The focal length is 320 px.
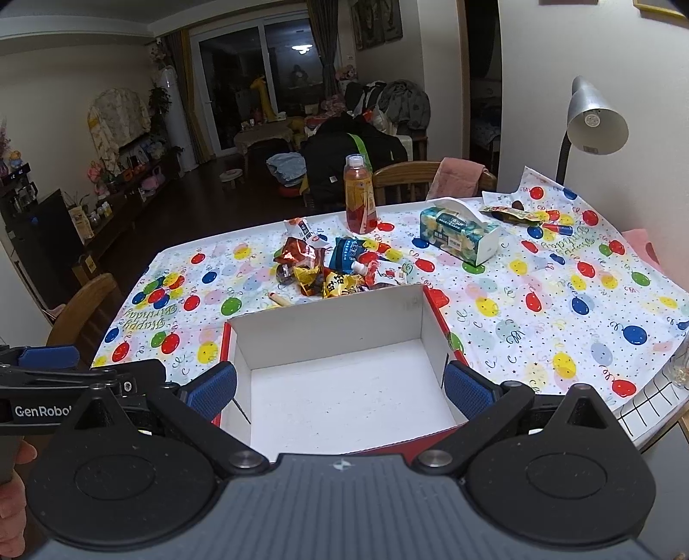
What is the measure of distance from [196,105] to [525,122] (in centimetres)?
483.0

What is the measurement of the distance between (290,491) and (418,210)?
84.7cm

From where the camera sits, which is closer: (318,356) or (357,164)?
(318,356)

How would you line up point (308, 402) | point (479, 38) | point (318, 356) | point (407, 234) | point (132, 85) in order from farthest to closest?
point (479, 38) > point (132, 85) > point (407, 234) > point (318, 356) > point (308, 402)

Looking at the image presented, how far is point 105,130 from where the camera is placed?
251.1cm

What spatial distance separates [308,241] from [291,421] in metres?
0.42

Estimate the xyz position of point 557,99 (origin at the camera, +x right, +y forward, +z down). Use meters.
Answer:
(0.731, 0.766, -0.633)

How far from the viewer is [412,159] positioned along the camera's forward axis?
2.13 meters

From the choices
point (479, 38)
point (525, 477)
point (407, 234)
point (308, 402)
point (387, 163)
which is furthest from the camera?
point (479, 38)

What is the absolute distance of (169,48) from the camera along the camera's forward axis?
11.170ft

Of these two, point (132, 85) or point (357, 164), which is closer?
point (357, 164)

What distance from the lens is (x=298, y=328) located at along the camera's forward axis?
0.45 metres

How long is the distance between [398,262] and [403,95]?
1.88m

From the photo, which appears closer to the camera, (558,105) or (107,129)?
(558,105)

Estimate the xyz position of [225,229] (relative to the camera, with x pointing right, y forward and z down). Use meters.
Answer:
(-0.942, 2.502, -0.470)

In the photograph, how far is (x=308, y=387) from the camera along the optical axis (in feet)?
1.46

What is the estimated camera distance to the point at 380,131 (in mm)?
2095

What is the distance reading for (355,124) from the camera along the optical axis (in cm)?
210.7

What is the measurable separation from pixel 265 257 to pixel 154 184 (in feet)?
11.90

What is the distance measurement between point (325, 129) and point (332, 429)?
229.2 cm

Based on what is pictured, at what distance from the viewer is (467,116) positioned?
80.49 inches

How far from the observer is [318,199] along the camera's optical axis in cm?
216.3

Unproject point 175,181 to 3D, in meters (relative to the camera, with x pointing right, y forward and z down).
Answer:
(-2.391, 4.055, -1.521)
